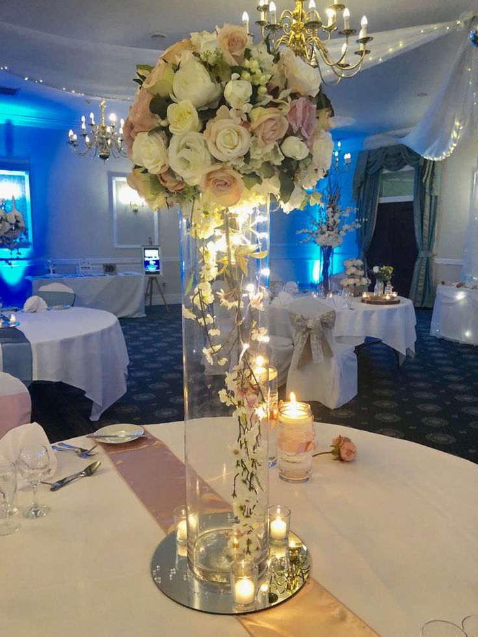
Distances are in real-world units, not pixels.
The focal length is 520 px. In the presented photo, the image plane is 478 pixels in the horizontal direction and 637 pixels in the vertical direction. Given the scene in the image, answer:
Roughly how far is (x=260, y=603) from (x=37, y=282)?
7.78m

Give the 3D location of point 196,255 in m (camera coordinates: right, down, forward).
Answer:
(-0.08, -0.11, 0.93)

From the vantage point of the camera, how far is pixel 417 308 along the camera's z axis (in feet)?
32.0

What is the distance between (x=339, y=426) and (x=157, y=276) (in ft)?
28.3

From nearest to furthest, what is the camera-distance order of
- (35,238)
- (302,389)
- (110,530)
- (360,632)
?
(360,632) → (110,530) → (302,389) → (35,238)

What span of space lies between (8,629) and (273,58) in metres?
1.03

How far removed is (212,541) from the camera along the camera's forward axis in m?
1.00

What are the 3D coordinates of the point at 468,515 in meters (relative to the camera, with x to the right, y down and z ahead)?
(0.52, 0.45, 1.18)

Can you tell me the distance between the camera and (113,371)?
3.96 m

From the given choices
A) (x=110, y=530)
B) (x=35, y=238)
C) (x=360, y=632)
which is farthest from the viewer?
(x=35, y=238)

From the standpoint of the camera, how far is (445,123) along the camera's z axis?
5.22 m

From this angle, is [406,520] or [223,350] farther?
[406,520]

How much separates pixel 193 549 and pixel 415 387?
14.4 feet

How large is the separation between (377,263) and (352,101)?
159 inches

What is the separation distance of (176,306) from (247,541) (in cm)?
953

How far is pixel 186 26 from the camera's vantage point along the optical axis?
15.9ft

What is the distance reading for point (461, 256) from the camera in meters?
9.21

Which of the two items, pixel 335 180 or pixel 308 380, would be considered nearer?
pixel 308 380

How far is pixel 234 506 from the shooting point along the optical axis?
3.04ft

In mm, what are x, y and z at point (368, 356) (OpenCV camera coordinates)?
(1540, 448, 6184)

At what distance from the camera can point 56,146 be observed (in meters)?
8.97

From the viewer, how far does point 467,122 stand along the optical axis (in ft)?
16.4
